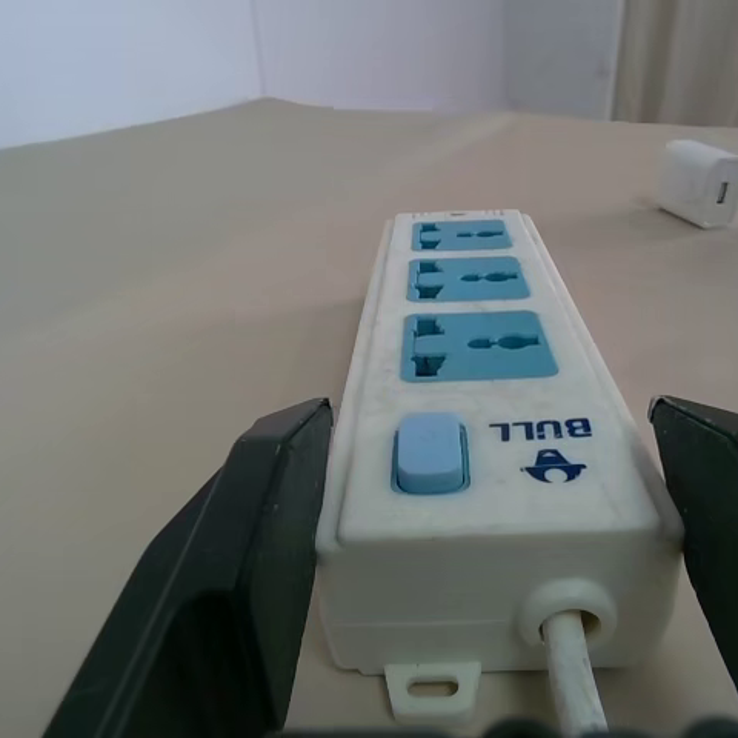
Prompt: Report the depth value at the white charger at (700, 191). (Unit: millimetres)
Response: Around 298mm

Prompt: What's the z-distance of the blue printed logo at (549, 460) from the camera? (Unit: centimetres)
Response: Around 9.9cm

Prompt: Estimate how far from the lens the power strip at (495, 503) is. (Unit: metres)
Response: Around 0.091m

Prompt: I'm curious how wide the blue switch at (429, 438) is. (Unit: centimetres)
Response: Around 1.1cm

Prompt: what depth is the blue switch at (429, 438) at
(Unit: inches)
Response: Around 3.9in

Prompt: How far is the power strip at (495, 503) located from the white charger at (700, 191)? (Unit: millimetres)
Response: Around 264mm

